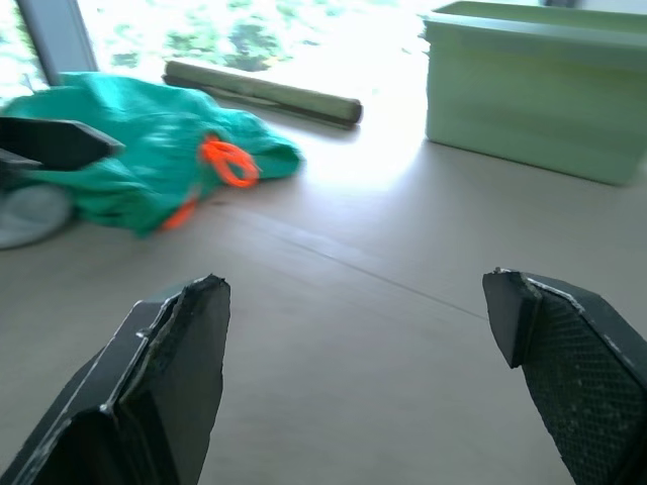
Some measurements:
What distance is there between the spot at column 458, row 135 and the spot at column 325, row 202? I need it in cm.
18.1 centimeters.
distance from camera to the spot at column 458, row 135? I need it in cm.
40.7 centimeters.
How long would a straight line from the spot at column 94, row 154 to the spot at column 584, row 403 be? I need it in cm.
25.4 centimeters.
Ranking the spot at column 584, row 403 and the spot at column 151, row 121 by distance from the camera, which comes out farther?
The spot at column 151, row 121.
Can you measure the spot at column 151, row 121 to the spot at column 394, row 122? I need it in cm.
26.6 centimeters.
